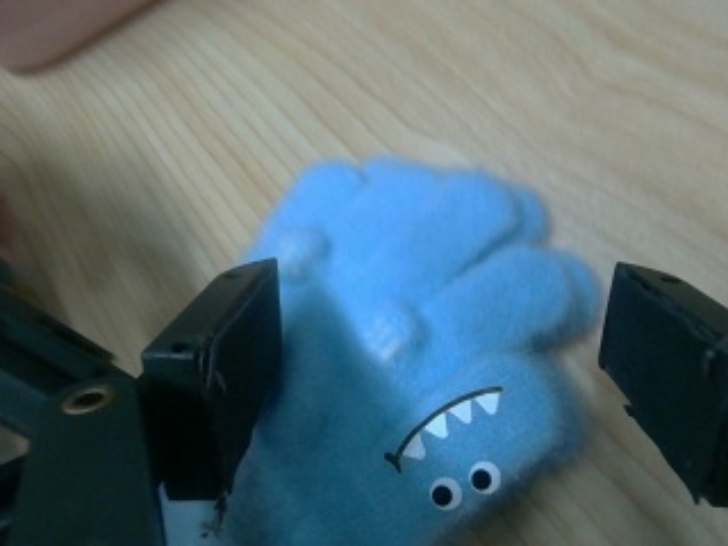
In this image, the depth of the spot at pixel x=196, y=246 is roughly 153 millimeters.
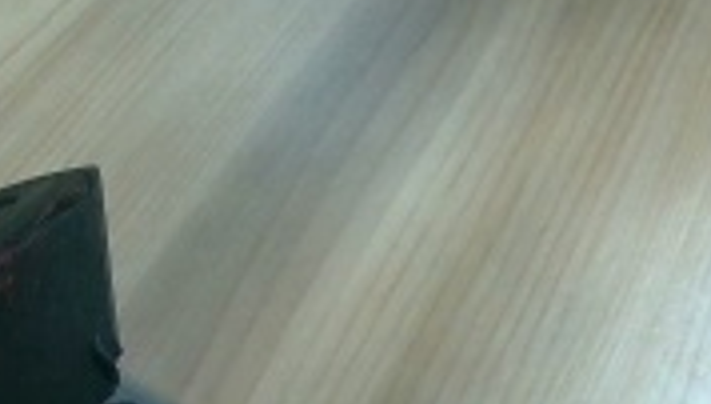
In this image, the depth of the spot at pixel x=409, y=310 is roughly 219 millimeters.
